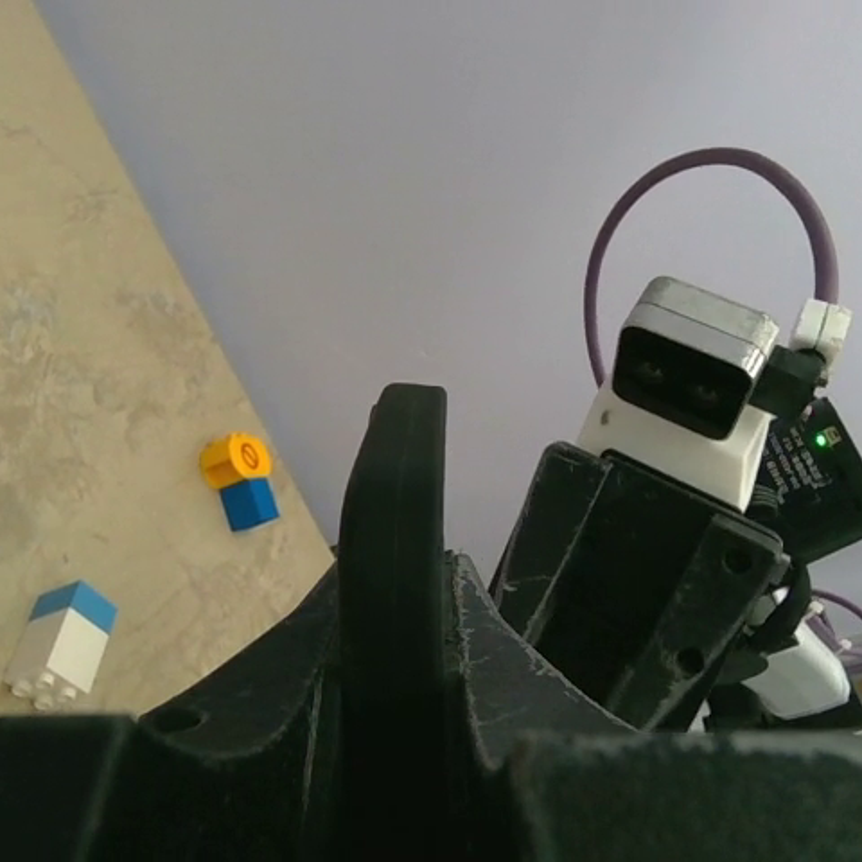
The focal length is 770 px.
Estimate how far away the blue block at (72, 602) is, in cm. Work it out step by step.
True span: about 4.4 cm
Endpoints: (38, 596), (116, 611)
Span in pixels = sqrt((116 - 38)^2 + (611 - 596)^2) = 79 px
Depth = focal length * true span / span in pixels = 770 * 4.4 / 79 = 42.9 cm
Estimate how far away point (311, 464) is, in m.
0.822
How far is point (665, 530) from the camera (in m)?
0.236
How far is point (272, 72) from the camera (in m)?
0.691
